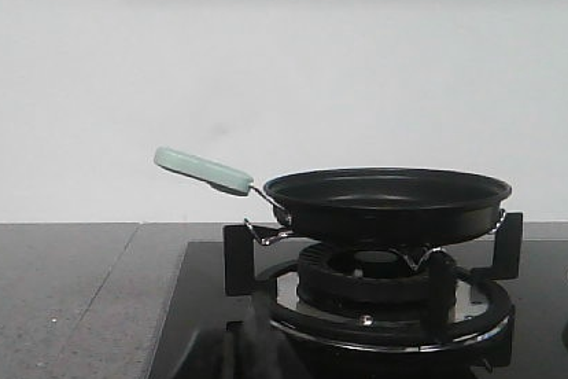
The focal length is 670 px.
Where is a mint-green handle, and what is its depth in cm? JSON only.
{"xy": [233, 181], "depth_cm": 38.6}
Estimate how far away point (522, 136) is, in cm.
72.6
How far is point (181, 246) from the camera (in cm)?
65.0
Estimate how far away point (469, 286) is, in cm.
49.1
